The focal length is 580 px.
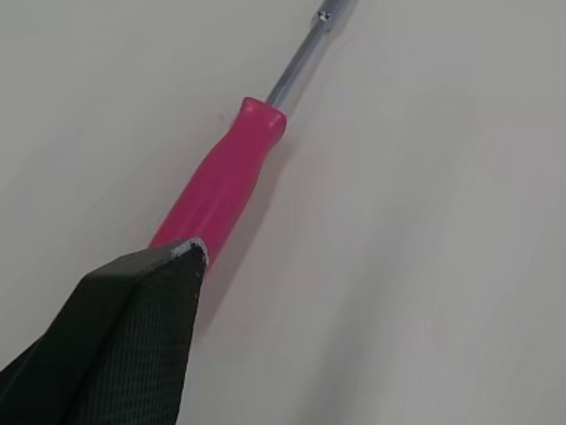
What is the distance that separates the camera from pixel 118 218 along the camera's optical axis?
0.643ft

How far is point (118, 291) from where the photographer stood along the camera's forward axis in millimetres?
74

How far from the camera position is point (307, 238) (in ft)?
0.66

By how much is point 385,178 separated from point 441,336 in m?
0.06

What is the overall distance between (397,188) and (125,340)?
6.23 inches

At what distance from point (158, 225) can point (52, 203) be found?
34 mm

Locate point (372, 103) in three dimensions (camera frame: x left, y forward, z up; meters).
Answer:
(-0.036, 0.225, 0.043)

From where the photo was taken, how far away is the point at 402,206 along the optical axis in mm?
211

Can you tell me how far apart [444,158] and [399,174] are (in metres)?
0.02

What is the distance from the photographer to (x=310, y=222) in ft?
0.67

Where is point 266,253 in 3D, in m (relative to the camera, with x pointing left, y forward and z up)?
(0.005, 0.198, -0.014)

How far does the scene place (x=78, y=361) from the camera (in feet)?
0.21

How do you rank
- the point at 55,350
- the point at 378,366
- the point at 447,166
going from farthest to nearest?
the point at 447,166 > the point at 378,366 > the point at 55,350

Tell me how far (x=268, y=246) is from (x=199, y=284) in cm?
9.7

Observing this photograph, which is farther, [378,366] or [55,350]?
[378,366]

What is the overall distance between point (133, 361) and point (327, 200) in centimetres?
14.2

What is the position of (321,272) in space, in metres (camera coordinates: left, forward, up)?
(-0.013, 0.198, -0.021)

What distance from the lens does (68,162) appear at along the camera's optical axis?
201 mm

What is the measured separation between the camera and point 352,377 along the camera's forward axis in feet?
0.61

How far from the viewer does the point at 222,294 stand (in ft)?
0.63

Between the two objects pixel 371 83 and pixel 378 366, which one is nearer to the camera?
pixel 378 366

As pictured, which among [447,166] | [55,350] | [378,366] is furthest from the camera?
[447,166]

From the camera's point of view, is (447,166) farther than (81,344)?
Yes
